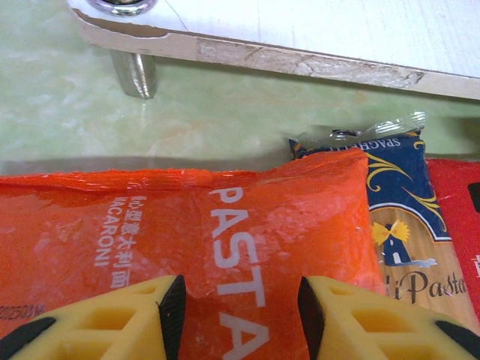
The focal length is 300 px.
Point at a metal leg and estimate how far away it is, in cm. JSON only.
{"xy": [133, 67], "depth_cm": 16.4}
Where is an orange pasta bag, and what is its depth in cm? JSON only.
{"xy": [85, 235], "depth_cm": 10.7}
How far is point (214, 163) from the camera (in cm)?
17.9
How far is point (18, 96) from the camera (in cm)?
17.0
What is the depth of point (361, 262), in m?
0.117
